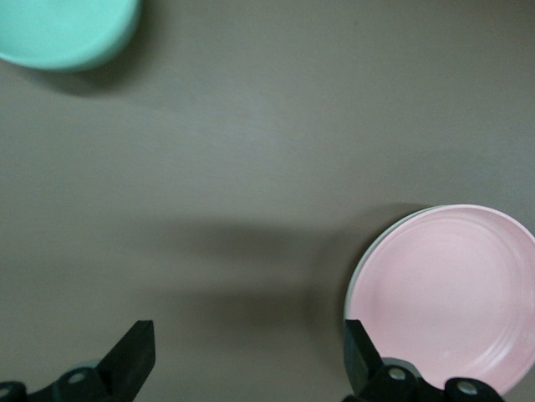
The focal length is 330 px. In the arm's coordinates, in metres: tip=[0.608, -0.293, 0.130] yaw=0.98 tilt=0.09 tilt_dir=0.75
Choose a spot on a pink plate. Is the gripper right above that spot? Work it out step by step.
Pink plate: pixel (440, 292)
Spot straight below the gripper: (246, 255)
Offset right in the picture ≈ 0.188 m
Offset up in the picture ≈ -0.044 m
Picture right, in the arm's axes = (cos(yaw), sin(yaw)) = (cos(0.98), sin(0.98)) = (0.557, 0.830)
Picture up, in the arm's axes = (-sin(yaw), cos(yaw)) = (-0.830, 0.557)
Move = offset right * picture right + offset up * picture up = 0.188 * (0.557, 0.830) + (-0.044) * (-0.830, 0.557) = (0.141, 0.132) m
New position = tip + move = (0.608, -0.293) + (0.141, 0.132) = (0.749, -0.161) m
Length of the move = sqrt(0.141^2 + 0.132^2) = 0.193 m
Lined up (within 0.02 m)? 0.193 >= 0.02, so no
